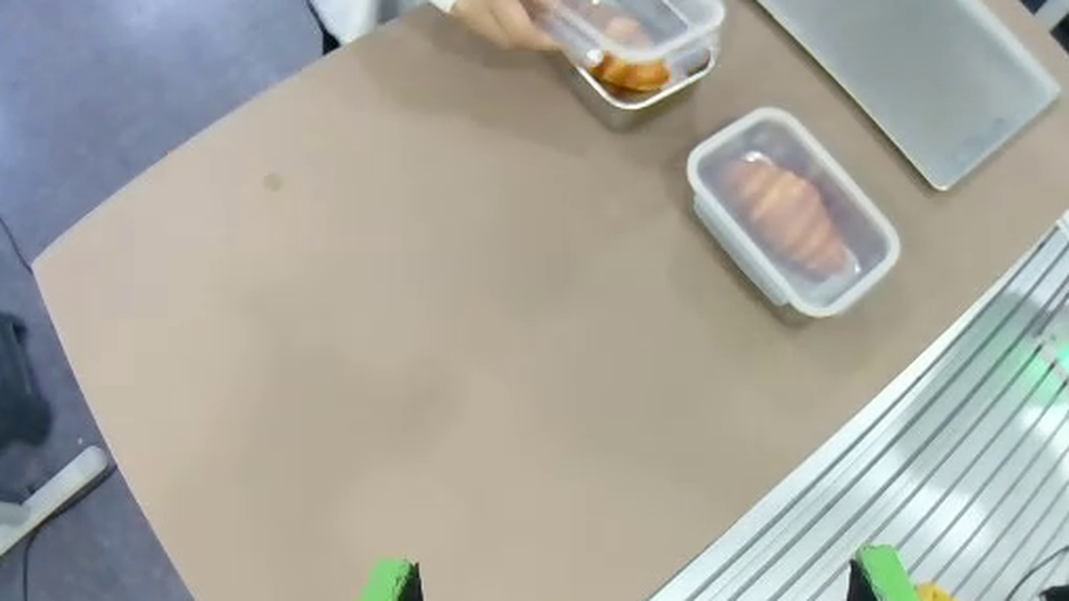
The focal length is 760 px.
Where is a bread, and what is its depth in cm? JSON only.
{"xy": [784, 210], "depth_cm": 67.7}
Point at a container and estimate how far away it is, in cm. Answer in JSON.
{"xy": [770, 143], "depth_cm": 70.4}
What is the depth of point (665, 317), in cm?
66.8
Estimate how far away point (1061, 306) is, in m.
0.925
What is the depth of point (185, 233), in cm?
60.8
